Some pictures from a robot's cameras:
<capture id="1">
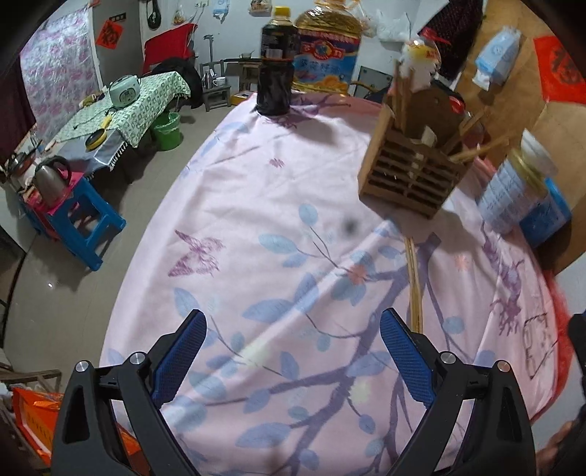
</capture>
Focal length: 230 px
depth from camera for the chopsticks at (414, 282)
27.0 cm.
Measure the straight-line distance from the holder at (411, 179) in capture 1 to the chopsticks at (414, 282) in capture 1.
14.6 cm.
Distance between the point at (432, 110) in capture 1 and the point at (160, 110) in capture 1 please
173.2 cm.
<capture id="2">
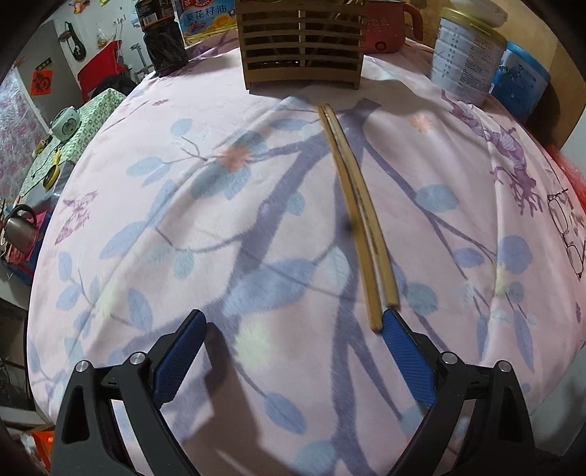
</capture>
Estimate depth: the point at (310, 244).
13.5 cm.
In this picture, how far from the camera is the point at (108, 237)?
14.2 cm.
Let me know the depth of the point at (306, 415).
9.2 cm.
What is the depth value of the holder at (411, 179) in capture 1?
28.6 cm.
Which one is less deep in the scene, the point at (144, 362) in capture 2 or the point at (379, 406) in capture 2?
The point at (144, 362) in capture 2.
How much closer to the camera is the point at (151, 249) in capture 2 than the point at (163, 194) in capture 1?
110.9 cm.
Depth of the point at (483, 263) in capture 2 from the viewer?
12.3 cm.
